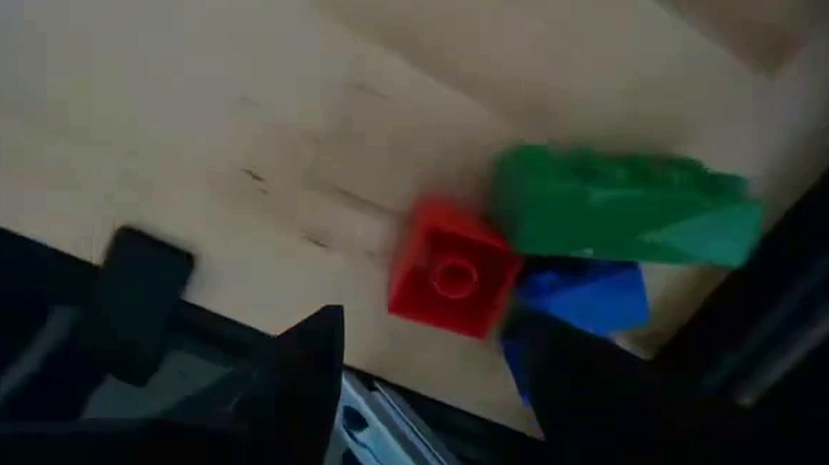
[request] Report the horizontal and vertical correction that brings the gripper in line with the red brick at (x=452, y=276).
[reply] Right: 0.3 in and up: 0.0 in
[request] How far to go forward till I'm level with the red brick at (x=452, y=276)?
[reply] 1.0 in
